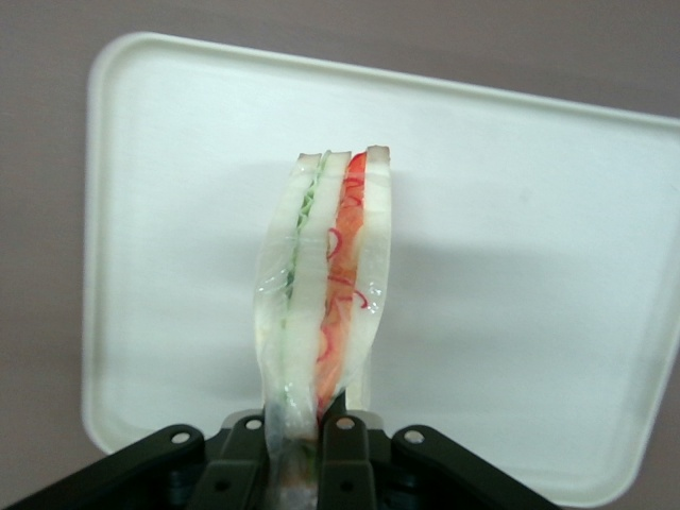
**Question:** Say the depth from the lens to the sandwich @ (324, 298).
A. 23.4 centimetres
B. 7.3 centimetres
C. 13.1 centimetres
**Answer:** C

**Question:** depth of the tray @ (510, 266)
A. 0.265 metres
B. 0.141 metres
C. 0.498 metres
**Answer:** A

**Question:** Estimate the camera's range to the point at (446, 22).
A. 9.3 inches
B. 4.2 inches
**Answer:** A

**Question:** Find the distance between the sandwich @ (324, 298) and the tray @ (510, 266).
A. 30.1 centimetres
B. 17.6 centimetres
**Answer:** B

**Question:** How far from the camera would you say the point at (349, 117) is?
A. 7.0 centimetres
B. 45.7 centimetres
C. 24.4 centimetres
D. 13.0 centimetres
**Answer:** C

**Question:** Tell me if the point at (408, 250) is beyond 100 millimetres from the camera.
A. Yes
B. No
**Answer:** A

